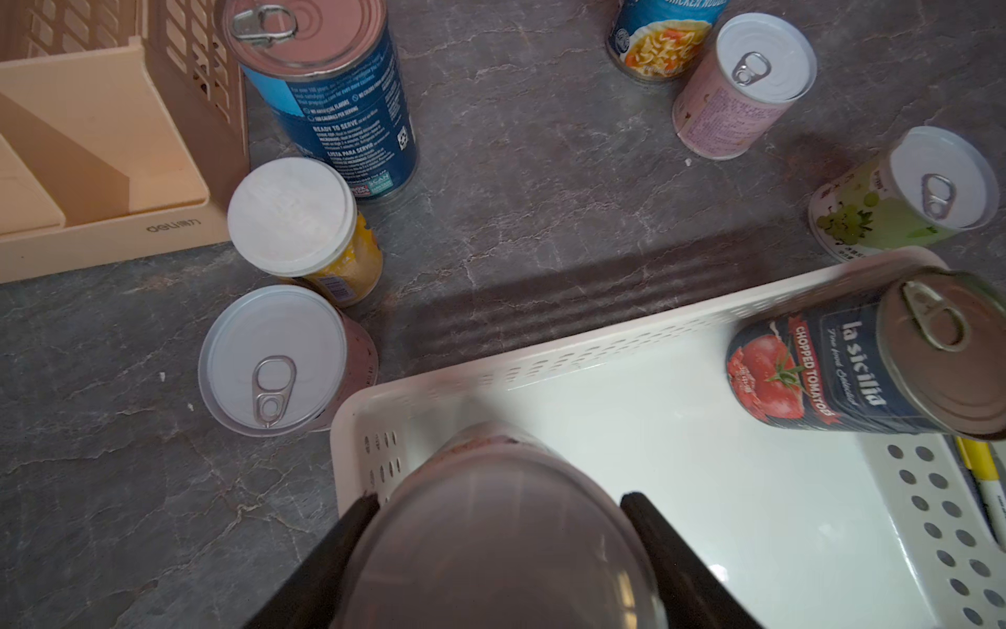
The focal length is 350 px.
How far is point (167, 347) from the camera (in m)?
0.24
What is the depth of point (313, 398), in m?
0.18
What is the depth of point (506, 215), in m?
0.28
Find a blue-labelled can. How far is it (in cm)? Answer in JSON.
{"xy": [316, 55], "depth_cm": 17.8}
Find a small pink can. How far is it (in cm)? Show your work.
Pixel: (756, 71)
Edges: (701, 62), (782, 114)
Size in pixels = sqrt((782 - 701)**2 + (114 - 62)**2) = 96 px
True size ~ 6.9 cm
Distance from the camera = focal length * true size / size in pixels = 350 * 6.9 / 96 = 25.2 cm
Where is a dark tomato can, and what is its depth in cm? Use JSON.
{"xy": [888, 359], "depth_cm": 15.7}
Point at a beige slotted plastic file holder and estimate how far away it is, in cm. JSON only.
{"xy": [123, 132], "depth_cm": 22.8}
